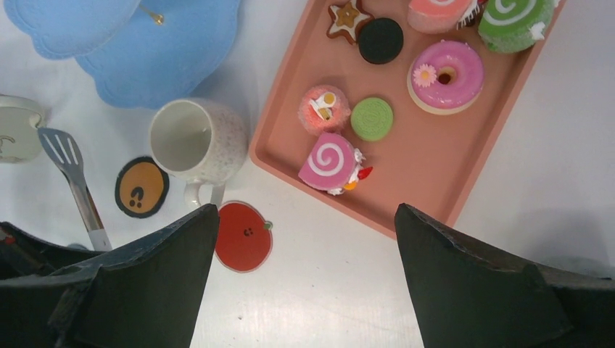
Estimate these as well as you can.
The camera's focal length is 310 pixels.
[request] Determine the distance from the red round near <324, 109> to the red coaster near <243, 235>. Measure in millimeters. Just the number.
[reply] 185
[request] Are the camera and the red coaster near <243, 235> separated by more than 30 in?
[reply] no
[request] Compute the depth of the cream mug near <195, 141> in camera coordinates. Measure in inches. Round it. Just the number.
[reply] 14
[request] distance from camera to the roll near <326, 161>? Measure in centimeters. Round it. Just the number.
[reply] 32
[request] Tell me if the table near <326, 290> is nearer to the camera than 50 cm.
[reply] yes
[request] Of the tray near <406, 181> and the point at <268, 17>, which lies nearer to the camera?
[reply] tray near <406, 181>
